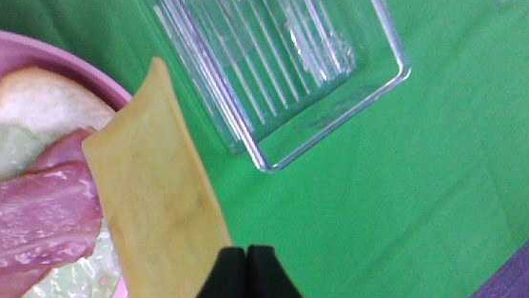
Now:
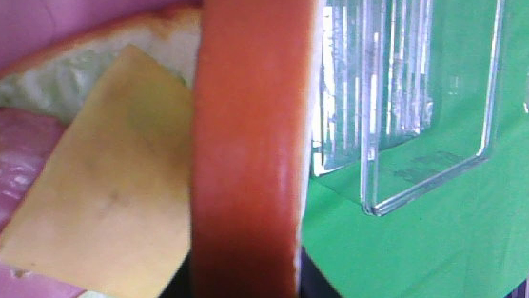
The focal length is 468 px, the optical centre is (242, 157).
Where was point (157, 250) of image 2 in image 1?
[57, 265]
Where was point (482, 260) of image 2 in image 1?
[514, 167]
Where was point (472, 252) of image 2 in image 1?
[493, 164]
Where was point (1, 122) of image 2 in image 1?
out of view
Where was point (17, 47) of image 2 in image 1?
out of view
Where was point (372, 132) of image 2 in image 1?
[239, 102]
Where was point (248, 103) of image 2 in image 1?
out of view
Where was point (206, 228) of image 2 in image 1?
moved
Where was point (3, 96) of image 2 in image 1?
out of view
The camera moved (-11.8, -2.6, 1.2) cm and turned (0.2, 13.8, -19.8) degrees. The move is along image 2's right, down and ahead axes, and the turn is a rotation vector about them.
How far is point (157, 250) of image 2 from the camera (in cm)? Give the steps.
In image 1: (57, 265)
Lens distortion: small
Corrected for the turn = (57, 265) rotated by (-0.2, -13.8, 19.8) degrees = (-120, 182)
Shift in x = -120 - 157 = -277 px
Pixels from centre = -120 - 242 = -362 px
Depth = (focal length * move right - pixels from centre * move ahead) / shift = (468 * (-11.8) - (-362) * 1.2) / (-277) = (-5522.4 - (-434.4)) / (-277) = -5088 / (-277) = 18.4 cm
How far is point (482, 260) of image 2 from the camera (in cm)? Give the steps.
In image 1: (514, 167)
Lens distortion: small
Corrected for the turn = (514, 167) rotated by (-0.2, -13.8, 19.8) degrees = (364, 232)
Shift in x = 364 - 482 = -118 px
Pixels from centre = 364 - 242 = 122 px
Depth = (focal length * move right - pixels from centre * move ahead) / shift = (468 * (-11.8) - 122 * 1.2) / (-118) = (-5522.4 - 146.4) / (-118) = -5668.8 / (-118) = 48.0 cm
